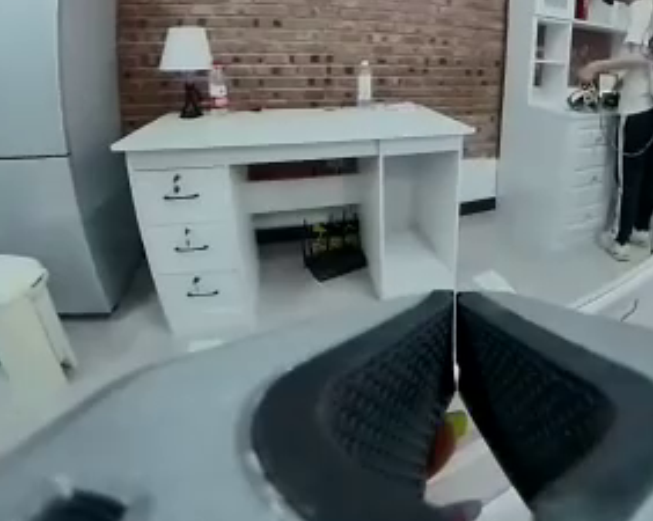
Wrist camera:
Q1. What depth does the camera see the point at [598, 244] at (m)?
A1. 1.63 m

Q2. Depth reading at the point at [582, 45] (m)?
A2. 1.59 m

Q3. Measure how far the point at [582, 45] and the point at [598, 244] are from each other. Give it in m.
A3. 1.39 m

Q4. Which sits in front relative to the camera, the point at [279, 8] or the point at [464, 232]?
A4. The point at [279, 8]

